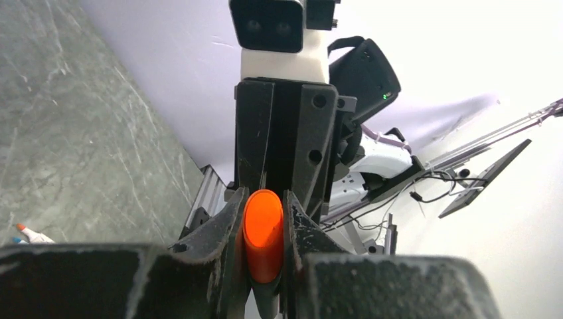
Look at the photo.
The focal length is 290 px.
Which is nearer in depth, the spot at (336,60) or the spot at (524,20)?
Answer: the spot at (336,60)
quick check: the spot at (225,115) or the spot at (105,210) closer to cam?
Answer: the spot at (105,210)
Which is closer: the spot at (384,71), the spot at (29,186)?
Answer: the spot at (384,71)
